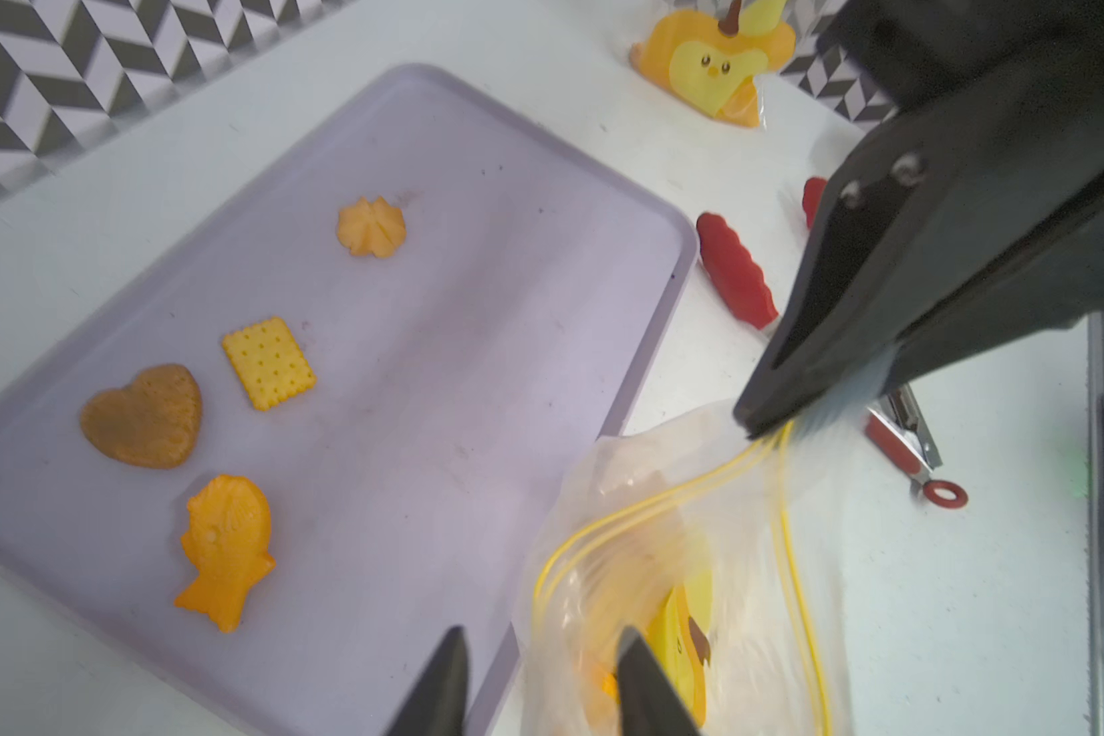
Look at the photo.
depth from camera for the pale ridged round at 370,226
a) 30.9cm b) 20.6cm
a
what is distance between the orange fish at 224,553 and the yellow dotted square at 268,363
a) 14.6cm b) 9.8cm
b
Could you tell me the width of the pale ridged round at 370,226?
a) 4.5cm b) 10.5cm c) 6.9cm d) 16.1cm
a
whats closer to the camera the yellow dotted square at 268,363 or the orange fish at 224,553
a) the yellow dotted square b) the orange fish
b
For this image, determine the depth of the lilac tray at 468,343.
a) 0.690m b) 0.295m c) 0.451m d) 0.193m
b
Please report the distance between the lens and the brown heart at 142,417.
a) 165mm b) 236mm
b
